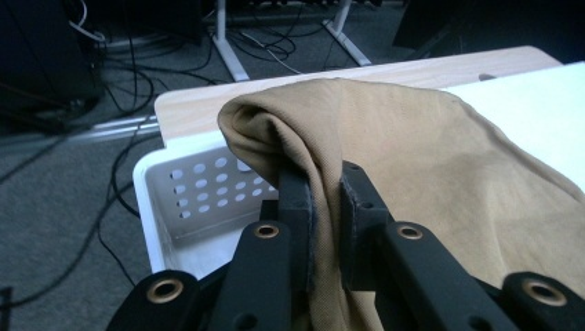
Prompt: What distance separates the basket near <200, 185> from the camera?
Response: approximately 21.3 cm

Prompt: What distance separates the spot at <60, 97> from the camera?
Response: approximately 105.7 cm

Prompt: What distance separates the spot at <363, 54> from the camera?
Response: approximately 174.9 cm

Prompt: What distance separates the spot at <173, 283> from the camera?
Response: approximately 5.8 cm

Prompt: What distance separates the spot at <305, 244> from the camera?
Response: approximately 7.6 cm

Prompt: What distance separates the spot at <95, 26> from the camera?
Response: approximately 128.0 cm

